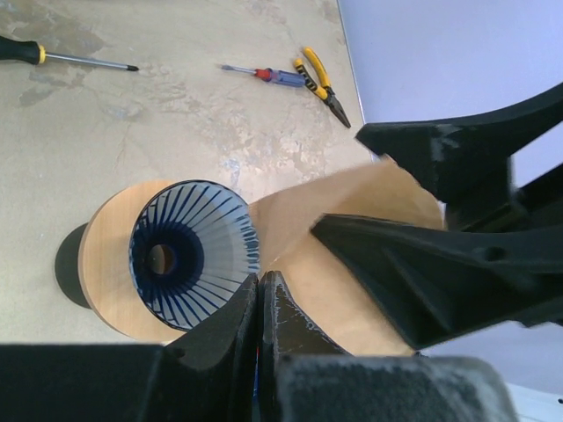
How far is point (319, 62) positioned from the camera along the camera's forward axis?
0.657m

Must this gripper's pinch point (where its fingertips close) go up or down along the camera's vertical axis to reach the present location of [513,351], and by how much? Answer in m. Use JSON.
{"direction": "down", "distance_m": 0.232}

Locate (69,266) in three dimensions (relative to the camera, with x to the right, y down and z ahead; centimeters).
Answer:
(-20.3, 5.3, 36.0)

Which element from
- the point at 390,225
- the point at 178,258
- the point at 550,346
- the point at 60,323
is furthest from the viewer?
the point at 550,346

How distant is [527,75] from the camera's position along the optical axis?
1.954ft

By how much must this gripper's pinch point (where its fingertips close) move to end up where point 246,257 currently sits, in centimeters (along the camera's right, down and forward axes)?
(-2.0, 0.8, 13.1)

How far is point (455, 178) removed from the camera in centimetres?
23.7

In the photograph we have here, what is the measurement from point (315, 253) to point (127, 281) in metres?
0.149

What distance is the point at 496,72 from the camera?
62.5 cm

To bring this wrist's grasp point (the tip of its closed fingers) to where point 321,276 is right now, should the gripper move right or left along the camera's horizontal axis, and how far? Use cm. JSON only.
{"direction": "right", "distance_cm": 2.5}

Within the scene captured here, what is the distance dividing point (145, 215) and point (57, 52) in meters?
0.260

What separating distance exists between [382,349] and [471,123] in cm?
13.8

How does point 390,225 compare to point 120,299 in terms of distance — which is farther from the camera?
point 120,299

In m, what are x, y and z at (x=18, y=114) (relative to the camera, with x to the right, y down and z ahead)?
(-0.246, -0.090, 0.354)

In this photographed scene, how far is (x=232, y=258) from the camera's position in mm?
286

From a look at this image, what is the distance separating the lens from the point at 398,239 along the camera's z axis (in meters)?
0.162

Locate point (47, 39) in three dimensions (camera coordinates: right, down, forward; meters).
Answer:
(-0.235, -0.173, 0.380)

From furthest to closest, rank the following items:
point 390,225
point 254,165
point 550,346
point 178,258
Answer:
point 550,346 > point 254,165 > point 178,258 > point 390,225

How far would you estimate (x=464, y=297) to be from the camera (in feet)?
0.529

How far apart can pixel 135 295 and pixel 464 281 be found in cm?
21.1

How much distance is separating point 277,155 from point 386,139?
35.1 centimetres

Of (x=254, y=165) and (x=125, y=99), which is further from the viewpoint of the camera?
(x=254, y=165)

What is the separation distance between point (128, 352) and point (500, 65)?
2.442 feet

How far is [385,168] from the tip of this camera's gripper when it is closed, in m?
0.077

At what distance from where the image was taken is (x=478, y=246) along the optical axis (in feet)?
0.473

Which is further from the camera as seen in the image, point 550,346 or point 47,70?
point 550,346

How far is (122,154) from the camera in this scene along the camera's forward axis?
417 mm
